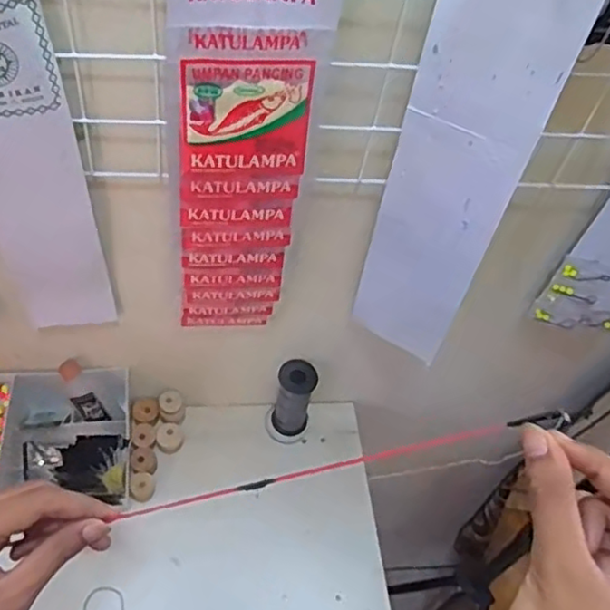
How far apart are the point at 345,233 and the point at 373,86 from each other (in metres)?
0.168

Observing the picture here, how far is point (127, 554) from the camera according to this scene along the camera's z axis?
0.740m

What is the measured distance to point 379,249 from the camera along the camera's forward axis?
0.616m

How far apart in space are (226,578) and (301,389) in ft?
0.768

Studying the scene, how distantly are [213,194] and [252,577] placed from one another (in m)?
0.475

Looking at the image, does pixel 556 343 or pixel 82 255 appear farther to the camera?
pixel 556 343

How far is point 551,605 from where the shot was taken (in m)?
0.287

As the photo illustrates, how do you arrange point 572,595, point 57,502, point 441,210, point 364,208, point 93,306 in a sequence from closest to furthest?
point 572,595 < point 57,502 < point 441,210 < point 364,208 < point 93,306

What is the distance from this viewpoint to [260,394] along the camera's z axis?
0.862m

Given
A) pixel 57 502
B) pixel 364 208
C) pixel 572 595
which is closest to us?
pixel 572 595

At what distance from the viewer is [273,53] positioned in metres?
0.441

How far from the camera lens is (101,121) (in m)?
0.486

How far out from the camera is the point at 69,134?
0.473 meters

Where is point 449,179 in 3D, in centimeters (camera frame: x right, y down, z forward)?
(11.7, -10.3, 52.1)

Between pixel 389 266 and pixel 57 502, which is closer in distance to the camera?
pixel 57 502

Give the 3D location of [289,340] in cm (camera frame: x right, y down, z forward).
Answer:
(-2.0, 4.3, 79.0)

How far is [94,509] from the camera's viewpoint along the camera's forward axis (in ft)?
1.227

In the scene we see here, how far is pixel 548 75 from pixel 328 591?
597 mm

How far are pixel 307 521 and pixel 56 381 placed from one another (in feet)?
1.146

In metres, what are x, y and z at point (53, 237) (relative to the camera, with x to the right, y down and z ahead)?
(-0.242, -0.065, 0.580)

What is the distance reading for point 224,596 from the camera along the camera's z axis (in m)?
0.751

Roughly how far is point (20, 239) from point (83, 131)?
0.147 metres

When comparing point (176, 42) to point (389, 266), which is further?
point (389, 266)
